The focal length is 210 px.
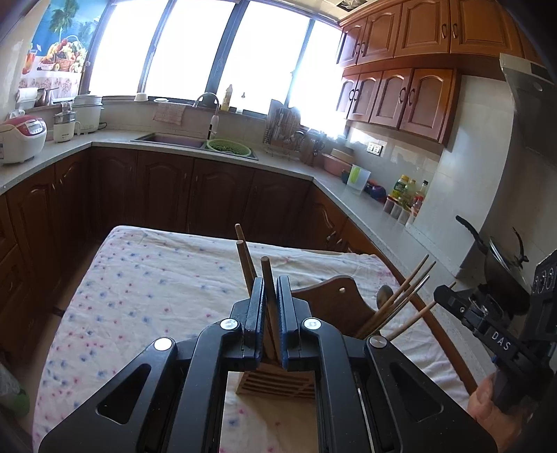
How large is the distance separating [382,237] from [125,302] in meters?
0.785

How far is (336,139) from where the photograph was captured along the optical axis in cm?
175.6

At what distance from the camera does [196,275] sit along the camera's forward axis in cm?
39.6

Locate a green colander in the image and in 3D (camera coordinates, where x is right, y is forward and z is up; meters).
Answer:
[227, 146], at (-0.265, 1.335, 0.541)

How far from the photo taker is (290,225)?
4.688ft

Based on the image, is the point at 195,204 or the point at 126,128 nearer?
the point at 195,204

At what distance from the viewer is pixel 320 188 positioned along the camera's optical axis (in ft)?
3.841

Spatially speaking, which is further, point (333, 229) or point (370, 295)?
point (333, 229)

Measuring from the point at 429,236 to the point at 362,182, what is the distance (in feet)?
1.851

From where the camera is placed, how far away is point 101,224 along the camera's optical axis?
1.176m

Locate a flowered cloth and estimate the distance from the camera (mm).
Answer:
(156, 278), 354 mm

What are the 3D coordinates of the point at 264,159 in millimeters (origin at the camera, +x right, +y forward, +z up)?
(-23, 1344, 448)

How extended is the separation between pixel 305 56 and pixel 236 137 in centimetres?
103.6

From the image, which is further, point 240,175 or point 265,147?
point 265,147

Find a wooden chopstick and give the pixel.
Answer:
[266, 269]

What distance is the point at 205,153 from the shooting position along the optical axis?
3.649 feet

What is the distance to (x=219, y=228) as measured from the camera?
53.51 inches

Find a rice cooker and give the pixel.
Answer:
(21, 139)

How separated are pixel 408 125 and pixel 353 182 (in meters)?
0.484

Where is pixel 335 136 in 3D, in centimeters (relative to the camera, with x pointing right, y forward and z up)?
(61.6, 176.0, 84.1)

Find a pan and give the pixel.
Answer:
(504, 265)

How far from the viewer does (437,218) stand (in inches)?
28.54

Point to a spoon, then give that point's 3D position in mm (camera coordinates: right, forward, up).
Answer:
(383, 292), at (139, 223, -76)
